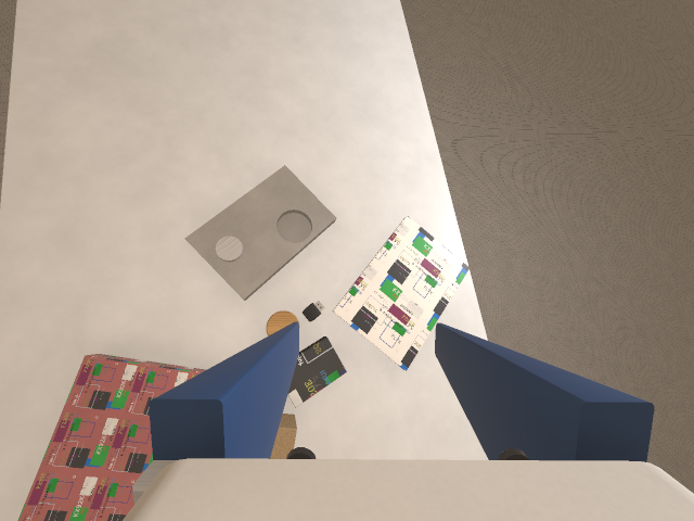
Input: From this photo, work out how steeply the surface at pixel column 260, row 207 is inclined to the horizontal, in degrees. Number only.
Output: 0
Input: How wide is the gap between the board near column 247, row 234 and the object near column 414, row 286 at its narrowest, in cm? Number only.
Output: 8.4
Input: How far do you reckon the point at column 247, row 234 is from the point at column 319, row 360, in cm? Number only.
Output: 19.9
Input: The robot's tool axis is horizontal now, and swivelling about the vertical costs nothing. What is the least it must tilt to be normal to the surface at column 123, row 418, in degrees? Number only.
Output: 90
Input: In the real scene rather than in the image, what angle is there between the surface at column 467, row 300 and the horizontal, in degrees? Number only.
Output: 0
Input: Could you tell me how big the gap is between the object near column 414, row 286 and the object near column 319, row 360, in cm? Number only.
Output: 3.5
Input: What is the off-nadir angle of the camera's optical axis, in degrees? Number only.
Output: 19
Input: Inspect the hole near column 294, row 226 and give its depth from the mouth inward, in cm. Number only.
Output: 1.2
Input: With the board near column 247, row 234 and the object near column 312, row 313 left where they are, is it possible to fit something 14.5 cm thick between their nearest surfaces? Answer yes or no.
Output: No.
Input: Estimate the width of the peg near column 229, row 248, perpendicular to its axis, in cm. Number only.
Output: 3.4
